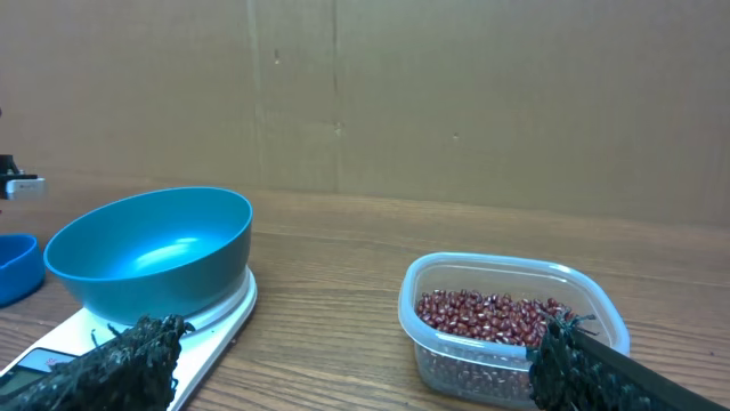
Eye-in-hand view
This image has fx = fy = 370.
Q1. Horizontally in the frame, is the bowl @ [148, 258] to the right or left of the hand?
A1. Left

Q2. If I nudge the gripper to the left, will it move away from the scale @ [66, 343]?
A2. No

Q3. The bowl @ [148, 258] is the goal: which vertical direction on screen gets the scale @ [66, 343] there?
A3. Up

